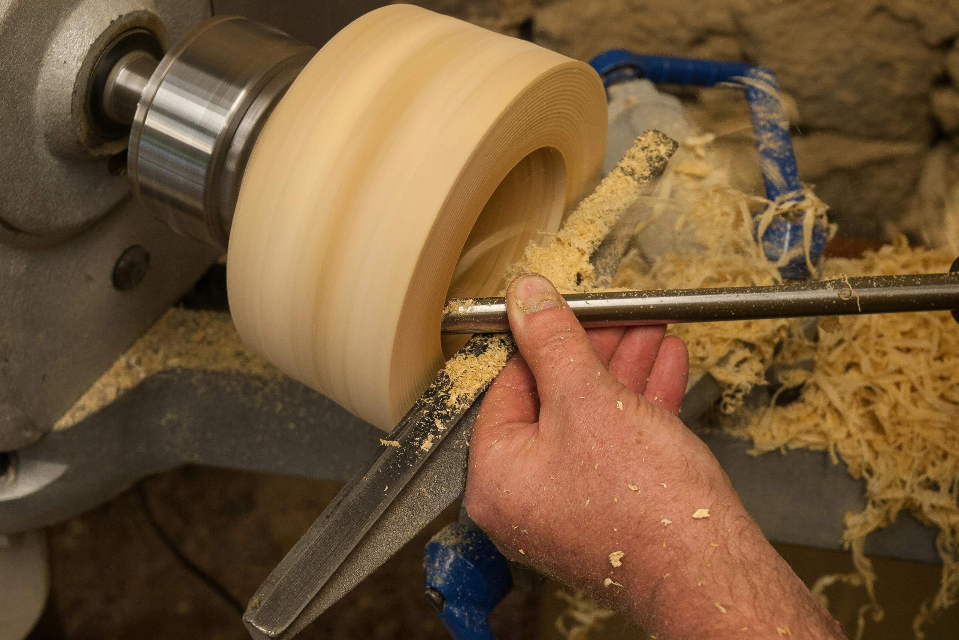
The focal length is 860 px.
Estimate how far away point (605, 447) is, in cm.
35.0
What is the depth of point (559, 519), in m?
0.354
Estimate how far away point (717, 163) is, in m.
0.546
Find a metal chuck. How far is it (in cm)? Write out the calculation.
Location: (199, 118)
Endpoints: (156, 214), (245, 18)
Apparent span = sqrt((245 - 156)^2 + (214 - 18)^2) = 215 px
Real span: about 10.0 cm
Distance from the camera = focal length * real span / apparent span = 860 * 10.0 / 215 = 40.0 cm
